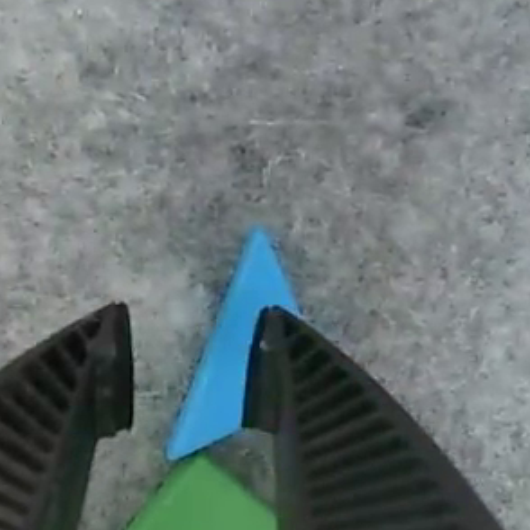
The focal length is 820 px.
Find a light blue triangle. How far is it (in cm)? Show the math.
Location: (226, 348)
Opposite edges: (205, 446), (279, 258)
Span in pixels = sqrt((279 - 205)^2 + (446 - 258)^2) = 202 px
Real span: about 3.9 cm
Distance = focal length * real span / span in pixels = 820 * 3.9 / 202 = 15.8 cm
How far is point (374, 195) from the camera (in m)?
0.169
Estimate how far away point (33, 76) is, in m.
0.163
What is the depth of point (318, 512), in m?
0.089
